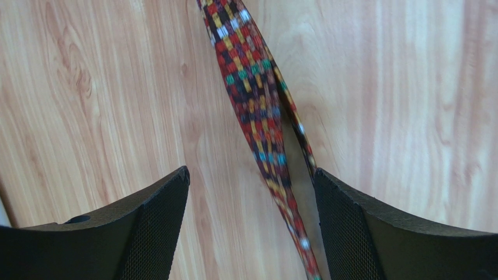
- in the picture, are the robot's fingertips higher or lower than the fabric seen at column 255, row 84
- lower
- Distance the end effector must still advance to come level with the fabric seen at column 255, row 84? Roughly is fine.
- 6 cm
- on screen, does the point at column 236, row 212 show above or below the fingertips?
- below
